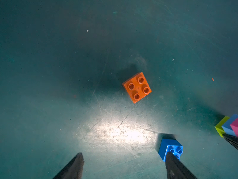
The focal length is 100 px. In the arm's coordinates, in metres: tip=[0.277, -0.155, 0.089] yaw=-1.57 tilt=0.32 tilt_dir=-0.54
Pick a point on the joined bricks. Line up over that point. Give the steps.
Joined bricks: pixel (228, 126)
Going straight down, the gripper lands at: (117, 117)
Gap right in the image ≈ 0.194 m
Gap up in the image ≈ -0.019 m
Image right, in the arm's axes = (cos(yaw), sin(yaw)) = (cos(-1.57), sin(-1.57)) = (0.001, -1.000)
Image up, in the arm's axes = (-sin(yaw), cos(yaw)) = (1.000, 0.001)
Move = gap right × image right + gap up × image up = 0.194 × (0.001, -1.000) + (-0.019) × (1.000, 0.001) = (-0.019, -0.194) m
New position = tip + move = (0.277, -0.155) + (-0.019, -0.194) = (0.258, -0.349) m
Distance to move = √((-0.019)² + (-0.194)²) = 0.195 m
Lined up before the move (within 0.02 m)? 0.195 ≥ 0.02, so no
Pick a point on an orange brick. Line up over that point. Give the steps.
Orange brick: pixel (137, 87)
Going straight down, the gripper lands at: (117, 117)
Gap right in the image ≈ 0.028 m
Gap up in the image ≈ 0.049 m
Image right, in the arm's axes = (cos(yaw), sin(yaw)) = (cos(-1.57), sin(-1.57)) = (0.001, -1.000)
Image up, in the arm's axes = (-sin(yaw), cos(yaw)) = (1.000, 0.001)
Move = gap right × image right + gap up × image up = 0.028 × (0.001, -1.000) + 0.049 × (1.000, 0.001) = (0.049, -0.028) m
New position = tip + move = (0.277, -0.155) + (0.049, -0.028) = (0.326, -0.183) m
Distance to move = √(0.049² + (-0.028)²) = 0.056 m
Lined up before the move (within 0.02 m)? 0.056 ≥ 0.02, so no
